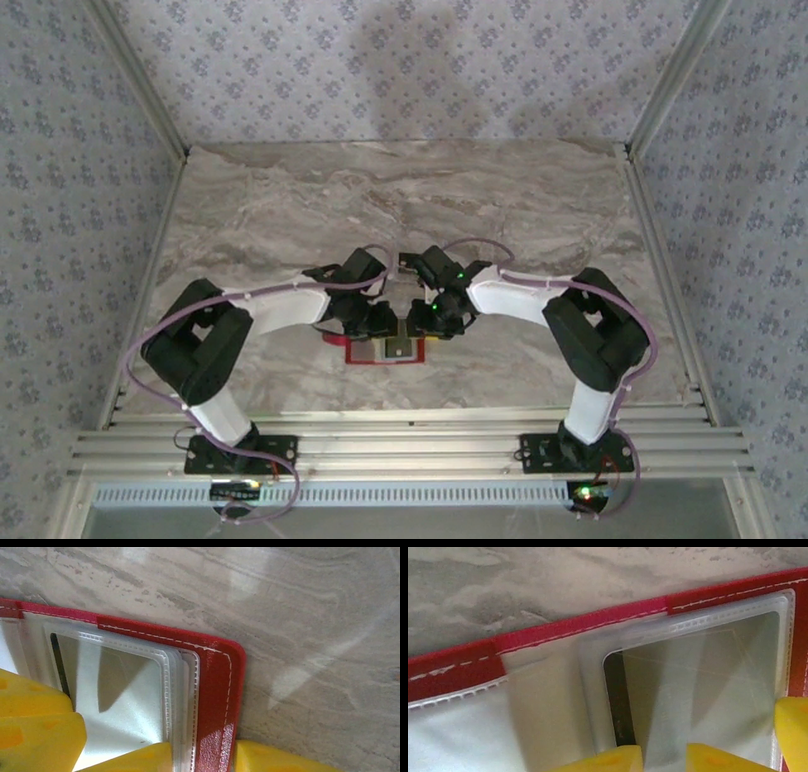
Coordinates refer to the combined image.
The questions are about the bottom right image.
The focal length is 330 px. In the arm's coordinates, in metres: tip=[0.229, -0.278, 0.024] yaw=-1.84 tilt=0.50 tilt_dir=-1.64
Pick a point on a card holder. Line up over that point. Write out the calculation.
Card holder: pixel (805, 630)
Where the gripper would land: (654, 753)
Gap right in the image ≈ 0.059 m
Gap up in the image ≈ 0.028 m
Image right, in the arm's axes = (cos(yaw), sin(yaw)) = (cos(-1.84), sin(-1.84)) = (-0.266, -0.964)
Image up, in the arm's axes = (-sin(yaw), cos(yaw)) = (0.964, -0.266)
Move = gap right × image right + gap up × image up = 0.059 × (-0.266, -0.964) + 0.028 × (0.964, -0.266) = (0.011, -0.064) m
New position = tip + move = (0.229, -0.278) + (0.011, -0.064) = (0.240, -0.342) m
Length of the move = √(0.011² + (-0.064)²) = 0.065 m
Lined up to begin with (within 0.02 m)? 0.065 ≥ 0.02, so no
